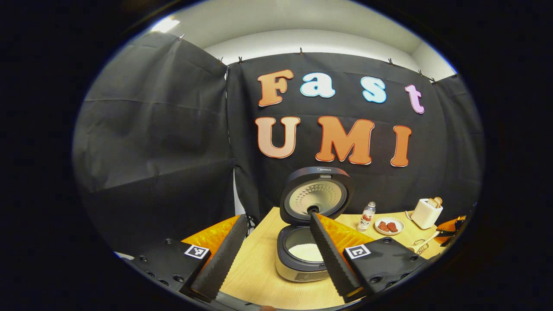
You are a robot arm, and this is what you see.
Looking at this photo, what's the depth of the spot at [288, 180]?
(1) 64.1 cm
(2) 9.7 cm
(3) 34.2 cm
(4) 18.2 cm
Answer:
3
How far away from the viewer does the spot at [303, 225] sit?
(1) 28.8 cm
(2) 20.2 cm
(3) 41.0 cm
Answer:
3
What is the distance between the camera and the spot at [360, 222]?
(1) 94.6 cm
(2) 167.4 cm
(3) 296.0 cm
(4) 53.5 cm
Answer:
4
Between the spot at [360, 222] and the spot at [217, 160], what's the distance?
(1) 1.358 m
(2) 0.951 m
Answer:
2
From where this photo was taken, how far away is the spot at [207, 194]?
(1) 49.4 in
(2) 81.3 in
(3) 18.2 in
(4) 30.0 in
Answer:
4
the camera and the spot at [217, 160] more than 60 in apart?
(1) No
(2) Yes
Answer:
1
